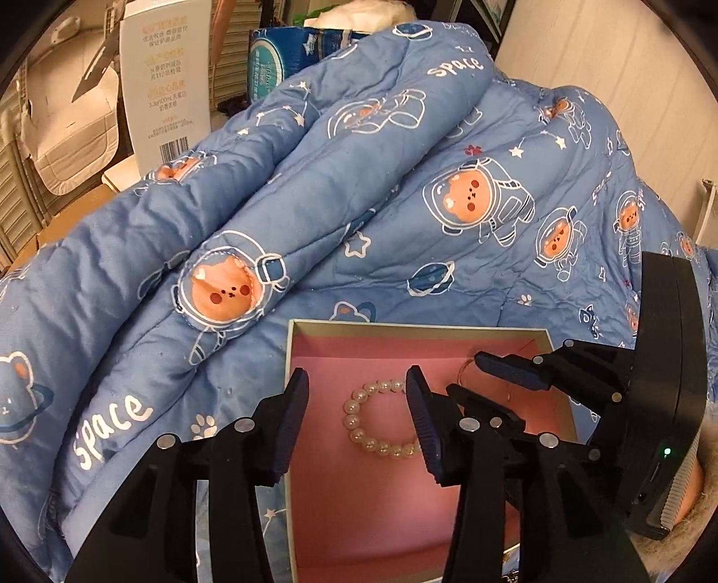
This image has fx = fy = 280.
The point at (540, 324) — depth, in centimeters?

25.4

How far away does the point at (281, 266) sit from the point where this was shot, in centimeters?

16.8

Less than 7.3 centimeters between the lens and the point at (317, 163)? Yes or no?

No

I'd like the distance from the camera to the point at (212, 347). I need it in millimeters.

146

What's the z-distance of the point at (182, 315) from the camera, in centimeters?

13.7

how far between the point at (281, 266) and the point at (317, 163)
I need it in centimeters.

7.4

